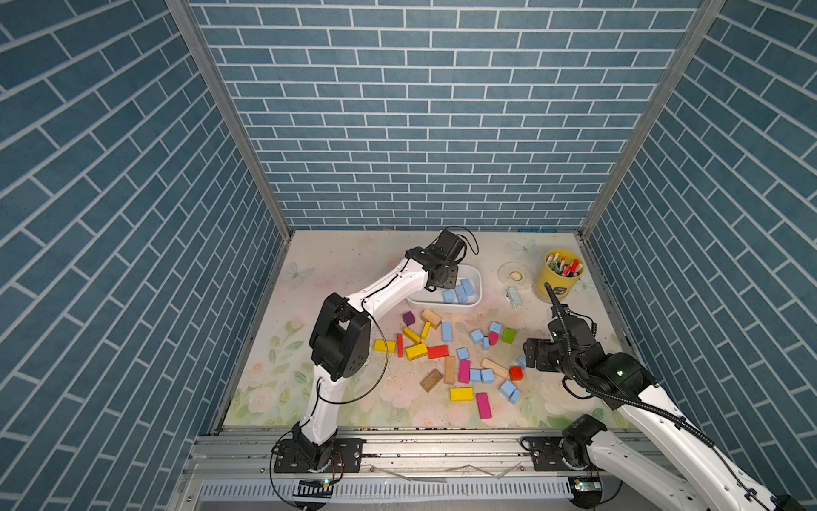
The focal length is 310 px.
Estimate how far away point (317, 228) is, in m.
1.257
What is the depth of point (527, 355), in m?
0.706
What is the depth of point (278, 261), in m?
1.201
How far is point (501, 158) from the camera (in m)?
1.022
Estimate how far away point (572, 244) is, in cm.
122.6
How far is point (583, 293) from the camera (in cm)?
106.5
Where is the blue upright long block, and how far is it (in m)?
(446, 326), 0.967 m
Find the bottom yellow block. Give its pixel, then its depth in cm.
(457, 394), 84.2 cm
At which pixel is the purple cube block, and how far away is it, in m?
(409, 319), 0.972 m
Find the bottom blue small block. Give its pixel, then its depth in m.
(515, 394), 0.822 m
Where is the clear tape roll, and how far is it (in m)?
(515, 275), 1.102 m
